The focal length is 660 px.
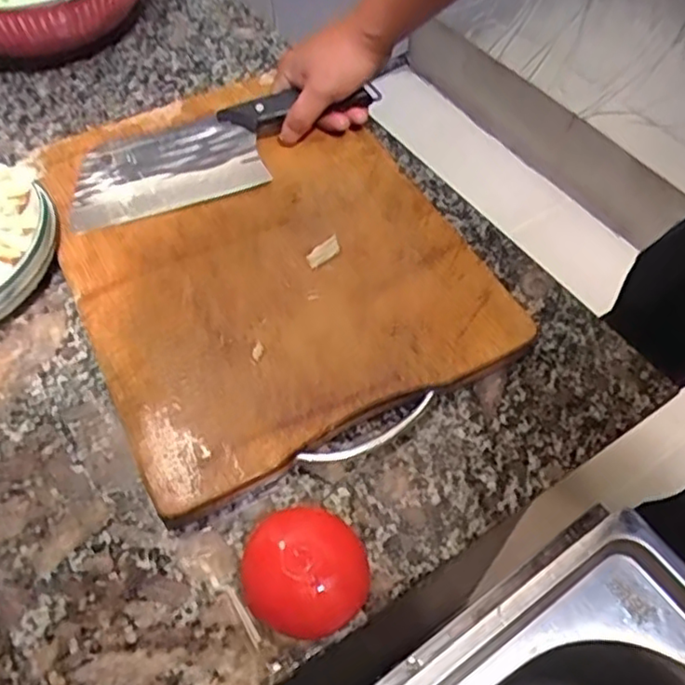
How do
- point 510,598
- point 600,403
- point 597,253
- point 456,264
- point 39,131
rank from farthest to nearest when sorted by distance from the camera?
point 597,253 > point 39,131 > point 456,264 > point 600,403 > point 510,598

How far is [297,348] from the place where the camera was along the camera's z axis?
18.75 inches

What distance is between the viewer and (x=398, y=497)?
1.428ft

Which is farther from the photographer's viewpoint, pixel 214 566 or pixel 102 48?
pixel 102 48

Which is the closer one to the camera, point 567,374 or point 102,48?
point 567,374

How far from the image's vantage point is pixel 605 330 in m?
0.502

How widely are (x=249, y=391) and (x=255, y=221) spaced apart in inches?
6.40

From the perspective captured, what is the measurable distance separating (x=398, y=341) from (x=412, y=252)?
0.087 meters

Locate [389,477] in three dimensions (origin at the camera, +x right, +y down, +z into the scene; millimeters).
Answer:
(32, 91, 442)

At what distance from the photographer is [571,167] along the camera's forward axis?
1509 millimetres

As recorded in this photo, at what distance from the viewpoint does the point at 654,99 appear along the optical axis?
50.65 inches

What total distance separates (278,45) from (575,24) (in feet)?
2.960

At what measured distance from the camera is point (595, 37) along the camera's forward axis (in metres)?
1.314

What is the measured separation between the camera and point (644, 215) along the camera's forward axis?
1.438m

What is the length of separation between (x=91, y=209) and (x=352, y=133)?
23.7cm

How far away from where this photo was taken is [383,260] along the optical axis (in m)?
0.523

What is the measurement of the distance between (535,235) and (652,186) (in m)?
0.271

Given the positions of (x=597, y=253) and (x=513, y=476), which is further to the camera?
(x=597, y=253)

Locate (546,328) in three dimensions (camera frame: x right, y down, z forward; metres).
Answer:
(0.157, -0.011, 0.506)

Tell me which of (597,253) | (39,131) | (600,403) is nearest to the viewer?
(600,403)

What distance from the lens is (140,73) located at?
0.688 metres

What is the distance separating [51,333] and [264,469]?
0.696 ft

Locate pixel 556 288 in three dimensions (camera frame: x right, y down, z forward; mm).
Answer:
(171, -43, 527)
